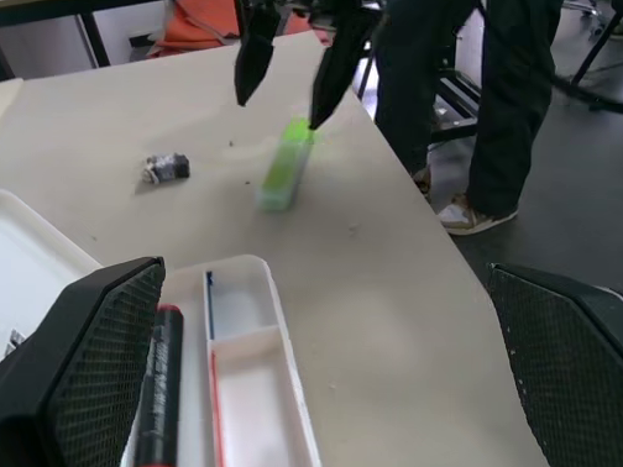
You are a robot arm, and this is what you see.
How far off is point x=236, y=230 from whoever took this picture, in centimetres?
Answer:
~33.5 centimetres.
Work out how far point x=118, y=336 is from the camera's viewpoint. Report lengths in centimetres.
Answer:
~7.5 centimetres.
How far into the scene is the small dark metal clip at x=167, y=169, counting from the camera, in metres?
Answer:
~0.391 metres.
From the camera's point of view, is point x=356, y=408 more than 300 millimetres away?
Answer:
No.
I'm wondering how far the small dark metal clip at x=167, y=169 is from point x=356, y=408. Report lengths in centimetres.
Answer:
~25.5 centimetres.
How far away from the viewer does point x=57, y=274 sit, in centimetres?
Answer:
~22.4 centimetres.
